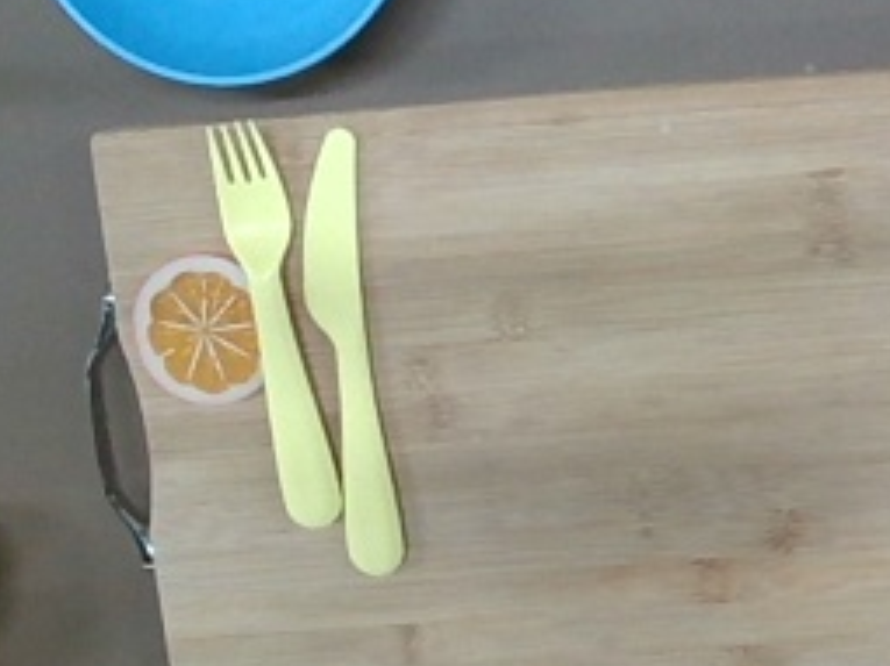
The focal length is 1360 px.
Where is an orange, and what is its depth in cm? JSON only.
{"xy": [193, 326], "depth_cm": 51.1}
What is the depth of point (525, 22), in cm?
50.5
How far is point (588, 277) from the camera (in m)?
0.509
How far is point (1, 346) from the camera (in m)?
0.529
